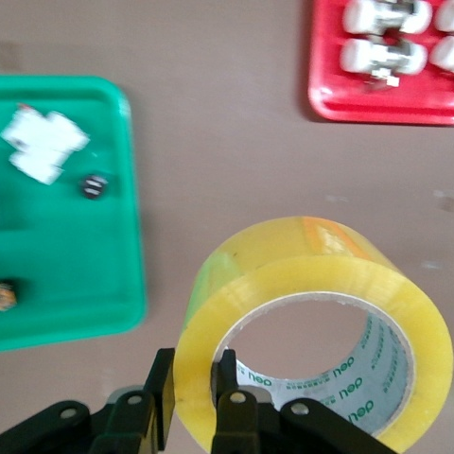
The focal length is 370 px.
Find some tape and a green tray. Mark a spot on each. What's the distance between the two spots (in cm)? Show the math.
Tape: at (390, 387), depth ≈ 15.7 cm
Green tray: at (70, 248), depth ≈ 48.6 cm
Gap across the image ≈ 27.6 cm
Depth gap = 48.6 − 15.7 = 32.9 cm
Total distance = √(gap across the image² + depth gap²) = √(27.6² + 32.9²) = 42.9 cm
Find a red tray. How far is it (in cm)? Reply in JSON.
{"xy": [431, 96], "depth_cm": 56.7}
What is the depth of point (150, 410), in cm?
11.4
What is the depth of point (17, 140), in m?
0.408
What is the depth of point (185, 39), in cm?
45.9
